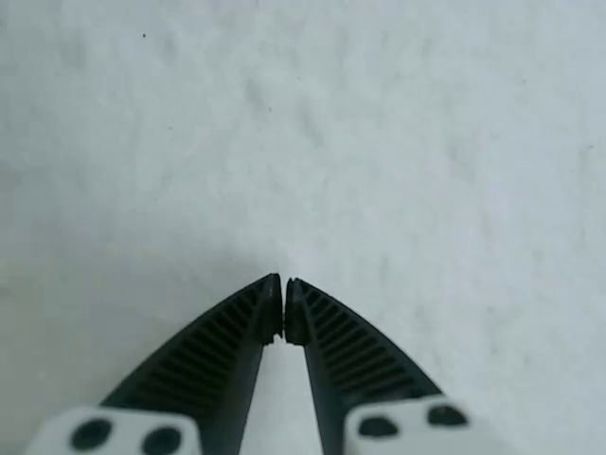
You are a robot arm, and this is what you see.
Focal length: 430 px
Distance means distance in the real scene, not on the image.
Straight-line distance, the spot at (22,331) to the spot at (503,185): 14.9 centimetres.
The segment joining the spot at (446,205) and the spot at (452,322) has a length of 3.6 centimetres.
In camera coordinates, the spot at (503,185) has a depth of 13.5 centimetres.
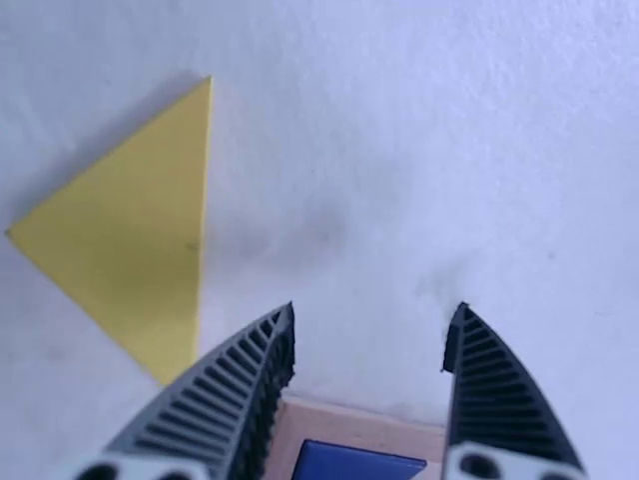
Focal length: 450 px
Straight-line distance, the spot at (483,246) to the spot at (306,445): 9.9 centimetres.
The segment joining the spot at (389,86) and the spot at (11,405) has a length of 15.3 centimetres.
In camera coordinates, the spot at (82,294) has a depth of 12.5 centimetres.
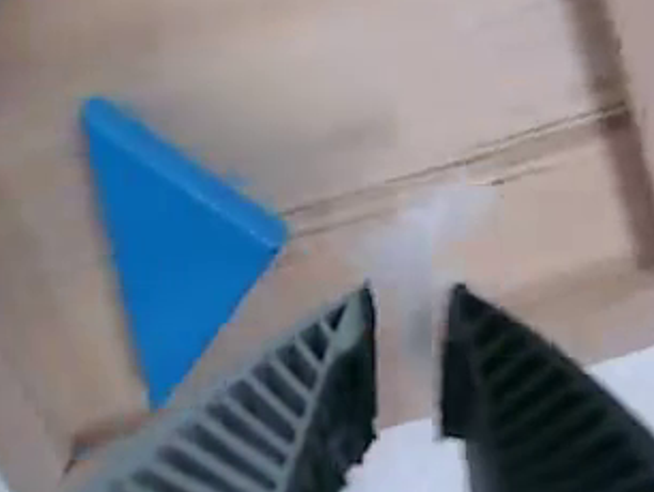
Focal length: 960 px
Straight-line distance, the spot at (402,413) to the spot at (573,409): 6.1 centimetres.
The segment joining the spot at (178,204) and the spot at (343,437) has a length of 5.2 centimetres.
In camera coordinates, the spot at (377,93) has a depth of 14.5 centimetres.
